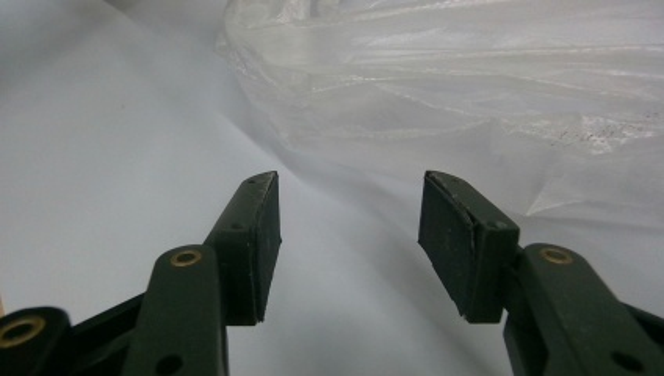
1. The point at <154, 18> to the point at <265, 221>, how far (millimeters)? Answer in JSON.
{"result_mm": 255}
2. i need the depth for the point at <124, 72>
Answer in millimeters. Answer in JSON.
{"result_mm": 234}
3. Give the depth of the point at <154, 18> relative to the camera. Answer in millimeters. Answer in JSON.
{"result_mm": 259}
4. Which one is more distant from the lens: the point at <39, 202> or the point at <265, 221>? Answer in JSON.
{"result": "point at <39, 202>"}
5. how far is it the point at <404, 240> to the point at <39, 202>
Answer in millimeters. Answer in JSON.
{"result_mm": 203}
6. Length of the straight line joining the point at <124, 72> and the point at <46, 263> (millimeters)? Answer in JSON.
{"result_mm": 134}
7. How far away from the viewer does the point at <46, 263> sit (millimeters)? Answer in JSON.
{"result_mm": 170}
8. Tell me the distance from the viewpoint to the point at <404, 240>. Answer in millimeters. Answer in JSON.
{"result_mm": 134}
